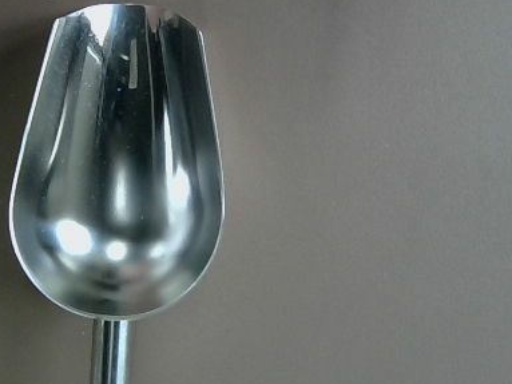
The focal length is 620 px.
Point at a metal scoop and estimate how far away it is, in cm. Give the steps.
Position in the image: (116, 212)
Endpoints: (11, 234), (218, 234)
Apparent span = 218 - 11 = 207 px
Physical span ≈ 9.4 cm
Distance = focal length × physical span / apparent span = 620 × 9.4 / 207 = 28.2 cm
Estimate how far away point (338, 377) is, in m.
0.332
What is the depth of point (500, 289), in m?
0.325
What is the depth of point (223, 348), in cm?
33.1
